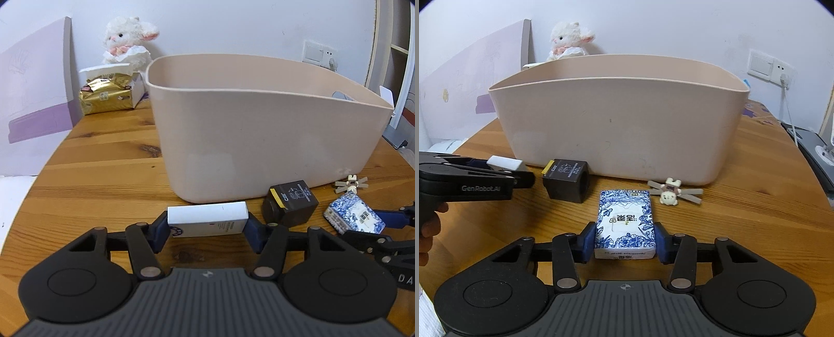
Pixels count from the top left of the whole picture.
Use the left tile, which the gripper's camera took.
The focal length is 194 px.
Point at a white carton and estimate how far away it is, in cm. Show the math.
Pixel: (207, 219)
Edges: (167, 223), (248, 217)
Span in pixels = √((248 - 167)² + (223 - 217)²) = 81 px
Real span ≈ 5.3 cm
Depth = focal length × real span / span in pixels = 194 × 5.3 / 81 = 12.7 cm
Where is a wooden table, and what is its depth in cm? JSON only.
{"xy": [98, 182], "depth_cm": 21.7}
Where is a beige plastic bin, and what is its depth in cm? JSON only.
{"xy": [260, 135], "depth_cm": 13.2}
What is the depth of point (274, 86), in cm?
30.8
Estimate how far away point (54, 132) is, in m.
0.49
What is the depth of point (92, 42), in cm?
43.1
